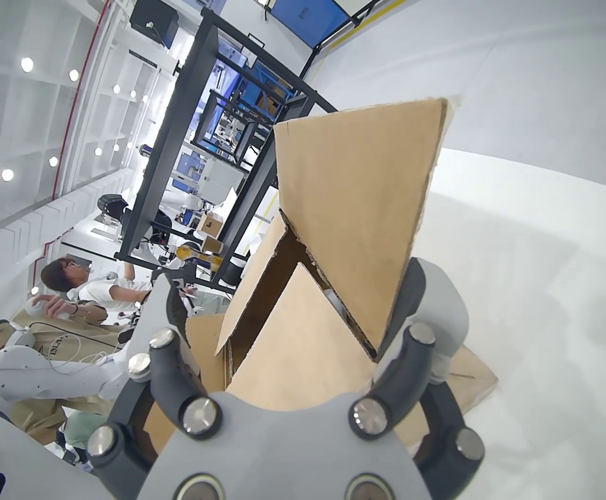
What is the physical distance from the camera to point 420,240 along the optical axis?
325mm

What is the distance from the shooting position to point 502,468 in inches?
6.68

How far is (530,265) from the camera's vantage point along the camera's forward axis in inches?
8.05

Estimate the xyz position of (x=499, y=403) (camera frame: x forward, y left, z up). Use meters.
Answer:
(0.190, -0.181, -0.139)

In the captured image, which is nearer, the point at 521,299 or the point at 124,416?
the point at 124,416

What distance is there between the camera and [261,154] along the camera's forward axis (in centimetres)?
104.1

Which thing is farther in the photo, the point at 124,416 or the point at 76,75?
the point at 76,75

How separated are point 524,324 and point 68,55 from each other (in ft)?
18.01

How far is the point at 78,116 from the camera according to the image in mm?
3619

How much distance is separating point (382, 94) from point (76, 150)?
5066 mm

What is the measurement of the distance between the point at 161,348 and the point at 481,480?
11.27 inches

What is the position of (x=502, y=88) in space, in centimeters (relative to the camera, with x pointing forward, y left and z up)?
(88.3, -87.4, 68.4)

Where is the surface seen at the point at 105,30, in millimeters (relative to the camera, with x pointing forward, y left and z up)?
(3245, 3116, 3539)

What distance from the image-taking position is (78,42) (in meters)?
3.04

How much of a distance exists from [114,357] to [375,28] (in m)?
3.24

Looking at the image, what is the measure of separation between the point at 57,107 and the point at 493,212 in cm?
550.9

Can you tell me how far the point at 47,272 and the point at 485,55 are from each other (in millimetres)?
2545

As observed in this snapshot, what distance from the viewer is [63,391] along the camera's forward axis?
0.46 metres

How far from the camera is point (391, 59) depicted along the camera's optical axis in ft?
5.58

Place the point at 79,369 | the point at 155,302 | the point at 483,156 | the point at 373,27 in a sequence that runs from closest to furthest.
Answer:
the point at 155,302 → the point at 483,156 → the point at 79,369 → the point at 373,27

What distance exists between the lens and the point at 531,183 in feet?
0.74

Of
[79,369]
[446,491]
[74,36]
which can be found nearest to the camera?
[446,491]

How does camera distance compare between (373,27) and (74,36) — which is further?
(74,36)
